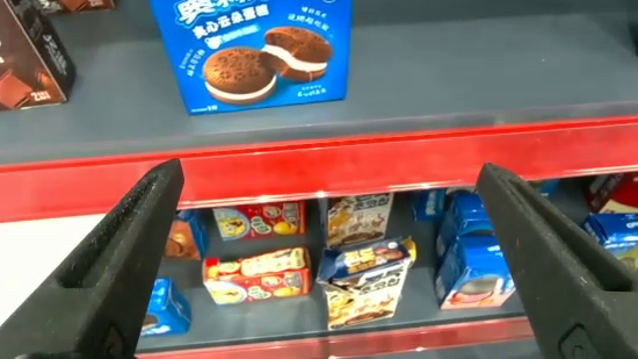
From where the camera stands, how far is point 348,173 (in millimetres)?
257

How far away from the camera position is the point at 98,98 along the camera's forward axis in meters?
0.272

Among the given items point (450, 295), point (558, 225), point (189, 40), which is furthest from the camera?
point (450, 295)

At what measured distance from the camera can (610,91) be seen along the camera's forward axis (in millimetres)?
275

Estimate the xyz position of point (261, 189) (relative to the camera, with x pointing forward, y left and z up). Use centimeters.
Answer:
(25.6, 3.9, -0.7)

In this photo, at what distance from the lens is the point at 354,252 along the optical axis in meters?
0.482

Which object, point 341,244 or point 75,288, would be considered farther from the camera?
point 341,244

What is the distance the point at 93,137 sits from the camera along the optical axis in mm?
244

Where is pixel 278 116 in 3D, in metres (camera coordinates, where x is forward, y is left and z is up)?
(0.257, 0.027, 0.042)

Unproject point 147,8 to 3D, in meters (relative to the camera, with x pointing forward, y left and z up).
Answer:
(0.360, 0.163, 0.162)

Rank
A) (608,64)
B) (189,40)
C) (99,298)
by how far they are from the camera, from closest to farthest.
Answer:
(99,298) → (189,40) → (608,64)

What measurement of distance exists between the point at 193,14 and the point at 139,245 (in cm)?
16.3

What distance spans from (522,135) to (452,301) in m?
0.381

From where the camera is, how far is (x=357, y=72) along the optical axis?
289 millimetres

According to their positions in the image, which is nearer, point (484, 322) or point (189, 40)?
point (189, 40)

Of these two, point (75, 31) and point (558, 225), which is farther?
point (75, 31)

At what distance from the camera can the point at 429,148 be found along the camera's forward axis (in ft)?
0.839

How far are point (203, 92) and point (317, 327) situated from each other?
0.426 metres

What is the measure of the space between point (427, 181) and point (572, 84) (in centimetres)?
12.7

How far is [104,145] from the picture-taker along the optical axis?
9.45 inches

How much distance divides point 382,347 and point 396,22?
1.524 feet

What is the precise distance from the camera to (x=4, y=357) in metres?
0.060

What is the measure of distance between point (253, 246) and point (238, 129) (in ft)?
1.422
